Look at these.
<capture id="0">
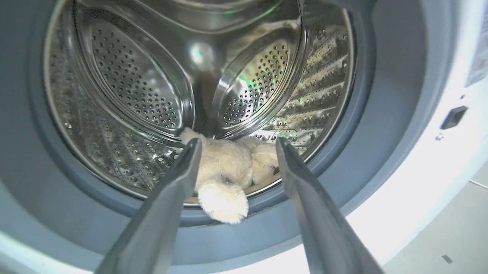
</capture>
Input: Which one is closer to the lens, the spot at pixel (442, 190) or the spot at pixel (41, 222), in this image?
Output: the spot at pixel (41, 222)
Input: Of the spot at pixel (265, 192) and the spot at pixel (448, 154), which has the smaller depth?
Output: the spot at pixel (448, 154)
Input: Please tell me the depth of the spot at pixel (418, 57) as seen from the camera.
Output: 13.3 centimeters
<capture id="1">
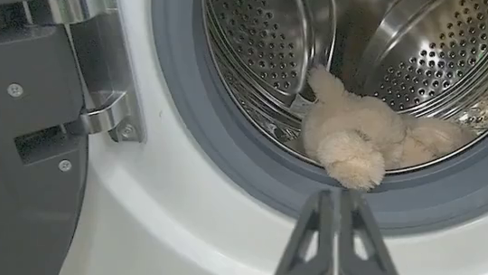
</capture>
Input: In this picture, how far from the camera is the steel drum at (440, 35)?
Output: 65.0 centimeters
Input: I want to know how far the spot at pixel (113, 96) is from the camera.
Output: 35.4 centimeters
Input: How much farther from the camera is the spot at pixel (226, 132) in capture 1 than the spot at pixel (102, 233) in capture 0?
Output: 20.7 centimeters
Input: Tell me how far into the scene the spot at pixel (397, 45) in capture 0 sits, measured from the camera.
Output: 14.6 centimeters
